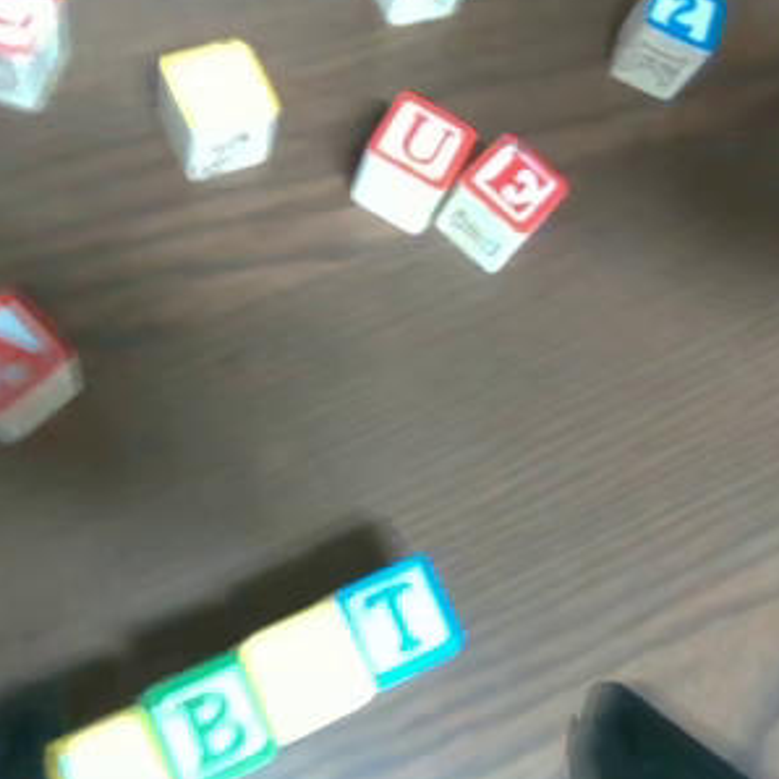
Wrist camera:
The pale yellow-faced cube at pixel (299, 654) — how wide is it in reality?
Answer:
3.1 cm
